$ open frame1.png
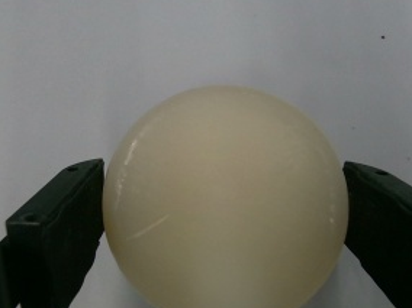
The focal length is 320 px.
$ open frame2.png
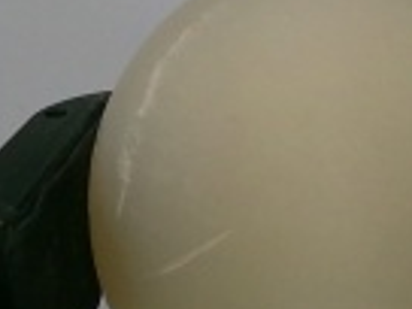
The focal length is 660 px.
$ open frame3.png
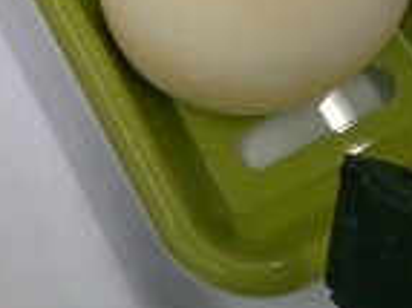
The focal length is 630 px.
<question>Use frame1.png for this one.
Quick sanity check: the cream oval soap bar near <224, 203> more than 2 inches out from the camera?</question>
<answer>Yes</answer>
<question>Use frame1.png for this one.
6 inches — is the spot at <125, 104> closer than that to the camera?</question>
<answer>Yes</answer>
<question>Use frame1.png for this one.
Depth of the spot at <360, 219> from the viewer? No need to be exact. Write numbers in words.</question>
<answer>Three inches</answer>
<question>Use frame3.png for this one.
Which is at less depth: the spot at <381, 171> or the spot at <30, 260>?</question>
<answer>The spot at <381, 171></answer>
